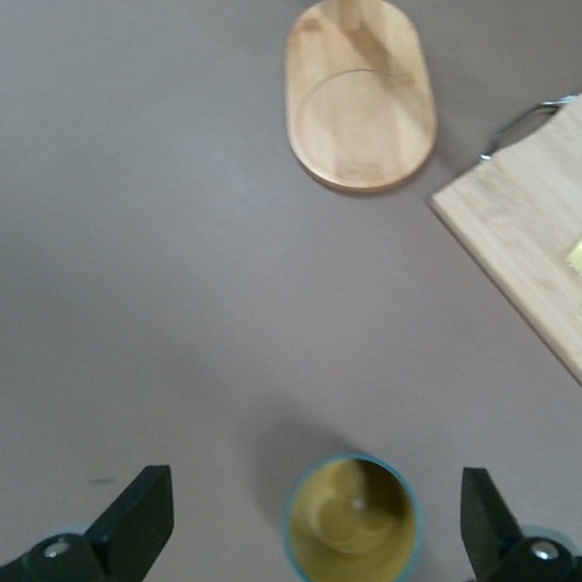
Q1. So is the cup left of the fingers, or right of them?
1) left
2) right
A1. 2

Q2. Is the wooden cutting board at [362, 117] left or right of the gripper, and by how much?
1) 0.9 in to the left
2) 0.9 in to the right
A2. 2

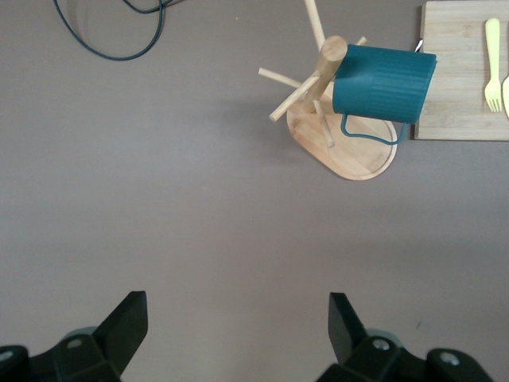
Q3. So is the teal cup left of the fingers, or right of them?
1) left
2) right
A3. 2

